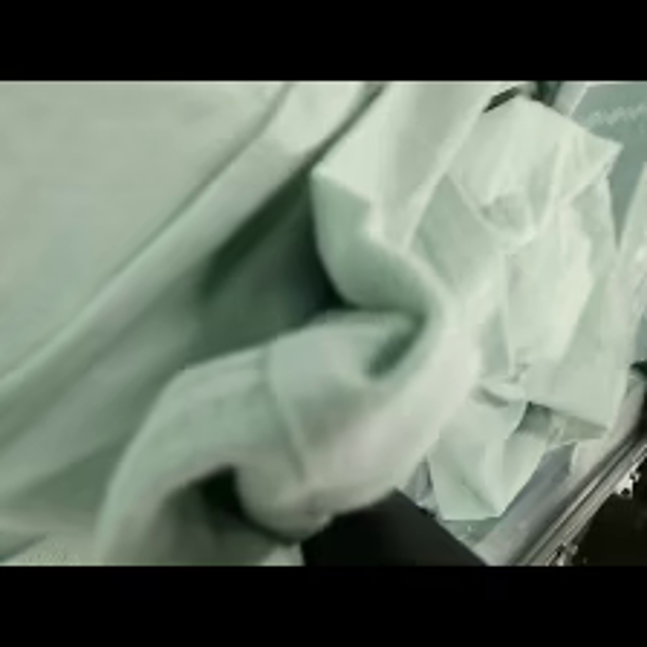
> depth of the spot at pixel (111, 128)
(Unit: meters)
0.177
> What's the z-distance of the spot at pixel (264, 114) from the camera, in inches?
8.3
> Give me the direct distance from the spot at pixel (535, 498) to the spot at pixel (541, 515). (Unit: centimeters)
2.7
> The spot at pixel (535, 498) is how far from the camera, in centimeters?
49.7
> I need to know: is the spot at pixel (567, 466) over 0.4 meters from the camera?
Yep
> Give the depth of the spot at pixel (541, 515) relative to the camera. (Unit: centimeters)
51.5
